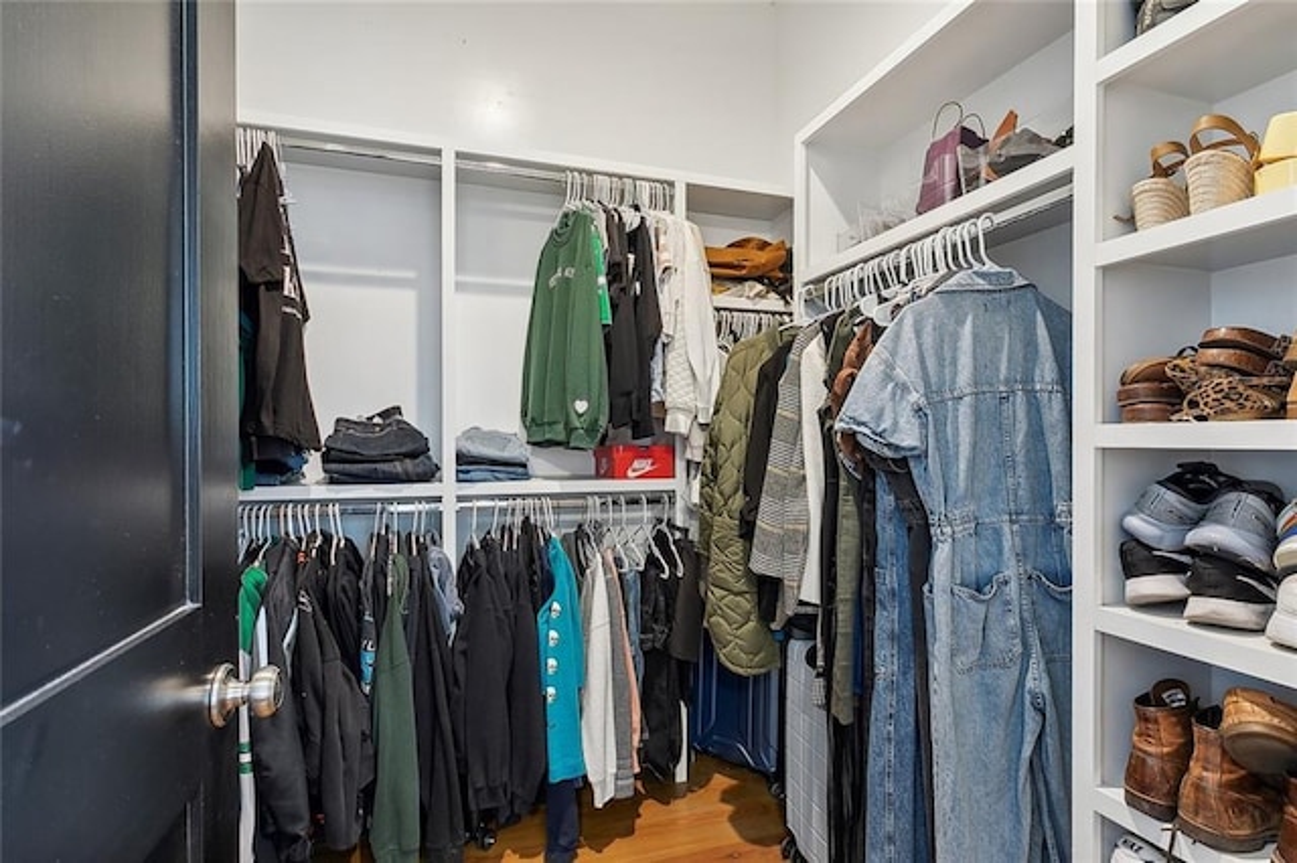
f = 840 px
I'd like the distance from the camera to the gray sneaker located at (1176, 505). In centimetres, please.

141.2 cm

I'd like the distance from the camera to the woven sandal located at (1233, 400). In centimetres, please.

131.3 cm

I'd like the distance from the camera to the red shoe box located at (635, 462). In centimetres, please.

269.4 cm

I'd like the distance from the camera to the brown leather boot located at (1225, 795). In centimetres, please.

126.4 cm

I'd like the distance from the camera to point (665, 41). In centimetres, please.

321.0 cm

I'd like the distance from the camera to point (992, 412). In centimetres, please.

168.4 cm

